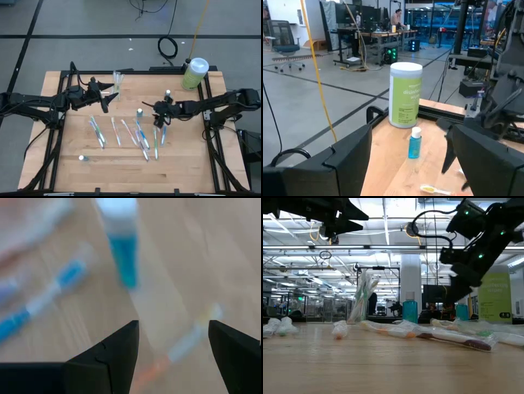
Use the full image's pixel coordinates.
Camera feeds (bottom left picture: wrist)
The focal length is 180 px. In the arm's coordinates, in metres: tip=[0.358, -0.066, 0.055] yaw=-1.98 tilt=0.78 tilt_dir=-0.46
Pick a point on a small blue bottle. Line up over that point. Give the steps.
Small blue bottle: at (120, 247)
Spot straight below the gripper: (165, 342)
Gap right in the picture: about -0.036 m
Gap up in the picture: about 0.054 m
Picture right, in the arm's axes = (cos(yaw), sin(yaw)) = (cos(-1.98), sin(-1.98)) = (-0.398, -0.917)
Picture up, in the arm's axes = (-sin(yaw), cos(yaw)) = (0.917, -0.398)
Move = gap right * picture right + gap up * picture up = -0.036 * (-0.398, -0.917) + 0.054 * (0.917, -0.398) = (0.064, 0.012) m
New position = tip + move = (0.358, -0.066) + (0.064, 0.012) = (0.422, -0.054) m
Length of the move = sqrt(0.064^2 + 0.012^2) = 0.065 m
Already lined up (within 0.02 m)? 0.065 >= 0.02, so no
